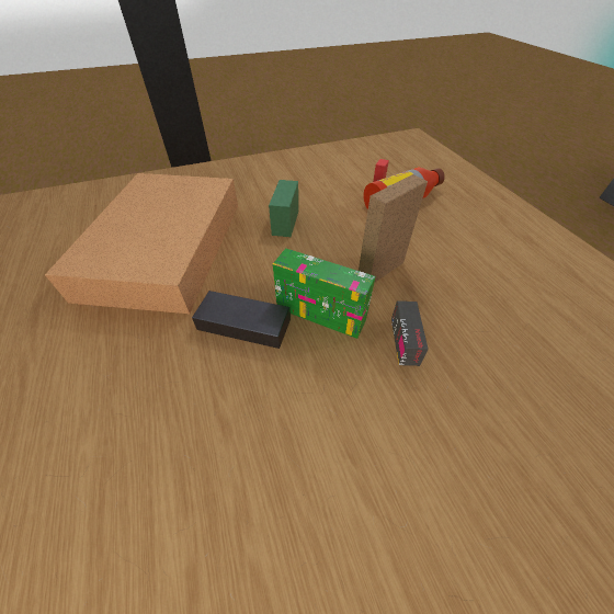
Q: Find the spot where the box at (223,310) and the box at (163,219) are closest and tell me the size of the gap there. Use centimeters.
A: 2.1
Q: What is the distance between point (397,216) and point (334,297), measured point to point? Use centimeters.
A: 13.0
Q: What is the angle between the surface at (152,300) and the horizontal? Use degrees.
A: 90
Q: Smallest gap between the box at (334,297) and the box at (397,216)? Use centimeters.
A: 6.0
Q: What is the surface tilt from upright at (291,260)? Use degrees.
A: 90
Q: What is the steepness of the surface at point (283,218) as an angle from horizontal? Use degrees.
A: 90
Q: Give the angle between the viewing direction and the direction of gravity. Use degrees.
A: 41
